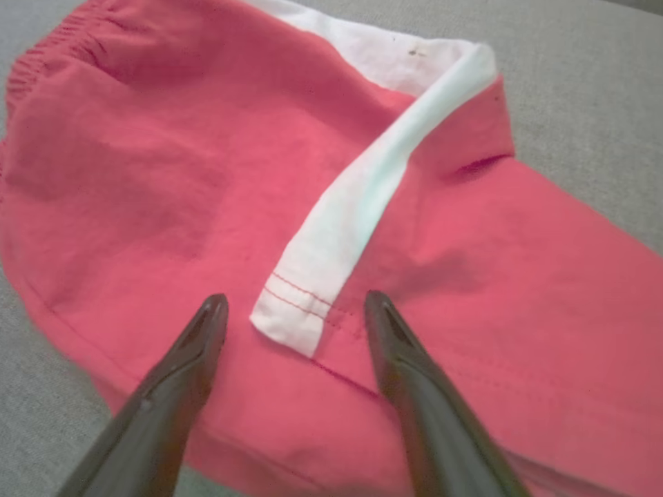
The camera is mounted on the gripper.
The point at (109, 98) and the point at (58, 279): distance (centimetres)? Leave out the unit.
6.6
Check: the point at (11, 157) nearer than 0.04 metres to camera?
no
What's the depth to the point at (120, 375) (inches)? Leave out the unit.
3.5
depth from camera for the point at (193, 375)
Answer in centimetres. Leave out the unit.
7.3
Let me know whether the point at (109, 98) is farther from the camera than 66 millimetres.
yes
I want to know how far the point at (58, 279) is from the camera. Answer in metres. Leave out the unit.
0.097
